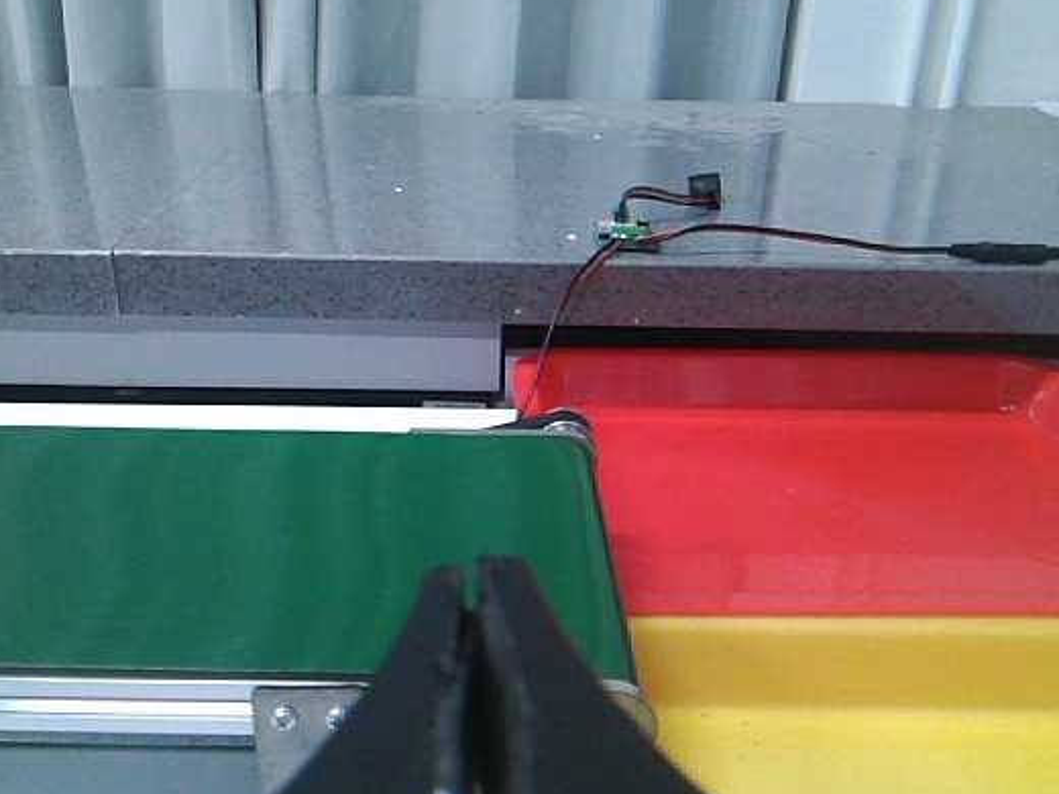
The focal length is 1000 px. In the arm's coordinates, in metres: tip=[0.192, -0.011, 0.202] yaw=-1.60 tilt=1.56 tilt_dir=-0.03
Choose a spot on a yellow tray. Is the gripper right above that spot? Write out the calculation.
Yellow tray: at (880, 760)
Spot straight below the gripper: below the image
Error right in the image ≈ 0.136 m
Error up in the image ≈ 0.180 m
Image right, in the arm's axes = (cos(yaw), sin(yaw)) = (cos(-1.60), sin(-1.60)) = (-0.029, -1.000)
Image up, in the arm's axes = (-sin(yaw), cos(yaw)) = (1.000, -0.029)
Move = error right × image right + error up × image up = 0.136 × (-0.029, -1.000) + 0.180 × (1.000, -0.029) = (0.176, -0.141) m
Target = tip + move = (0.192, -0.011) + (0.176, -0.141) = (0.368, -0.152) m
Distance to move = √(0.176² + (-0.141)²) = 0.226 m
Lined up (within 0.02 m)? 0.226 ≥ 0.02, so no
